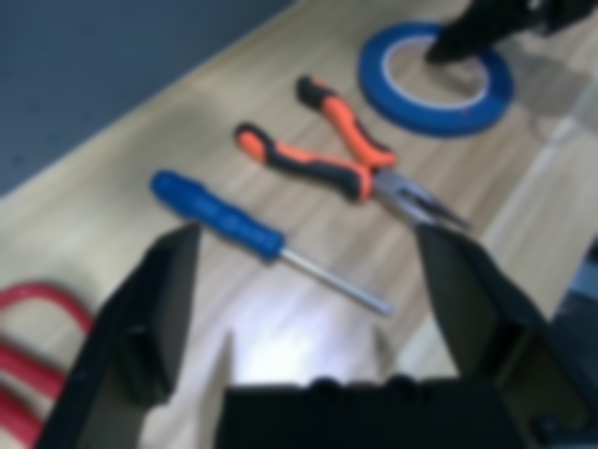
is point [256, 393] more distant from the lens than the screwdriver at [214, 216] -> No
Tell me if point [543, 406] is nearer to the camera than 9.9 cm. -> Yes
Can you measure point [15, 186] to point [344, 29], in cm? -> 27.6
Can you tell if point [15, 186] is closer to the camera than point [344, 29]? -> Yes
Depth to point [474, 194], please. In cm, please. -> 25.3
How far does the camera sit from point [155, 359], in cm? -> 8.4
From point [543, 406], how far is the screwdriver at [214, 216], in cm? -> 17.6
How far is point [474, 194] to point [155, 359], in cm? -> 23.0
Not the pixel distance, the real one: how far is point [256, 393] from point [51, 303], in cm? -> 19.7
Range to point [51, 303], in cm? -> 20.9
